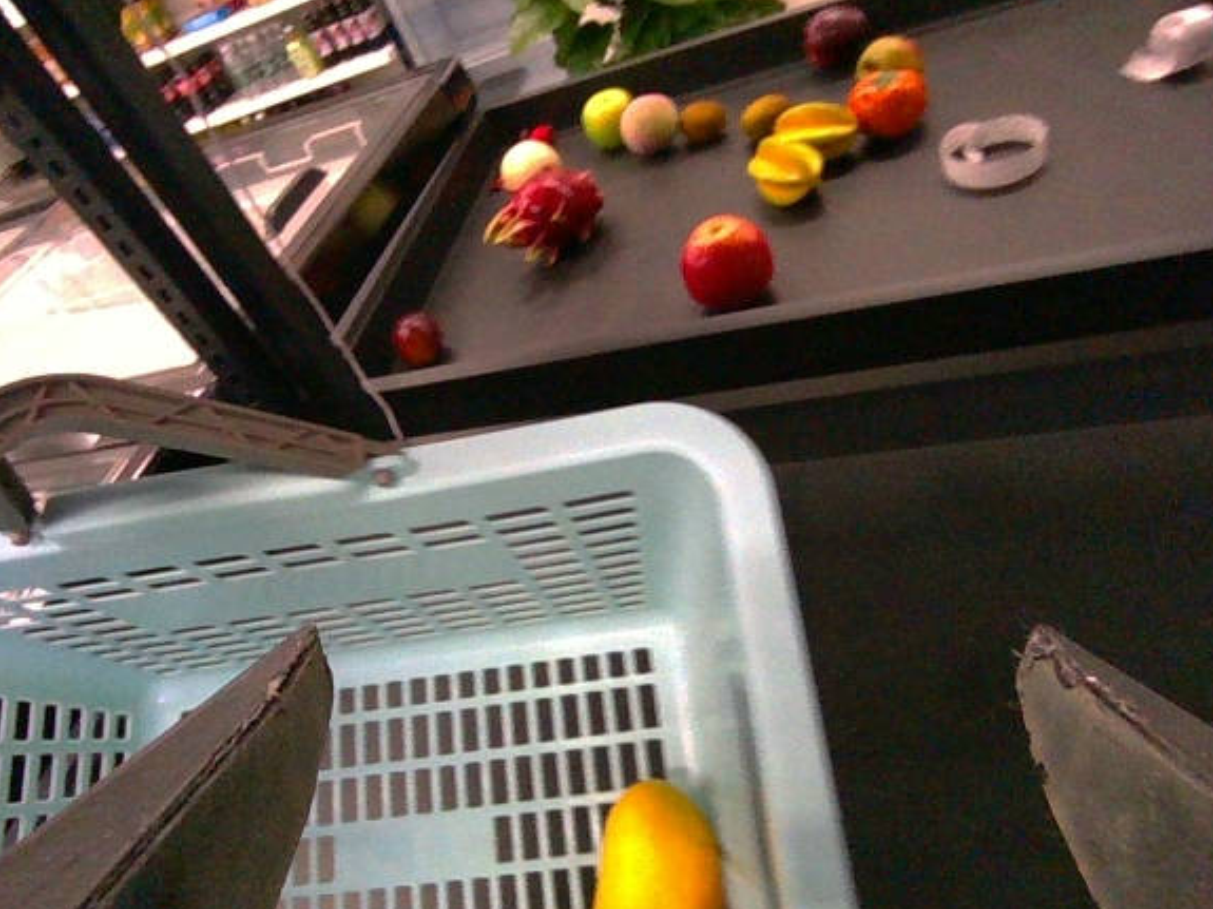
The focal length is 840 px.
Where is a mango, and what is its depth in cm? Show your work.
Position in the image: (661, 872)
Edge pixels: (598, 866), (724, 866)
Apparent span = 724 - 598 = 126 px
Real span ~ 5.1 cm
Distance from the camera = focal length * real span / apparent span = 840 * 5.1 / 126 = 34.0 cm
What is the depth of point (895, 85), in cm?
97.3
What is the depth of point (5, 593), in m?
0.339
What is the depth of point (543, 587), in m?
0.385
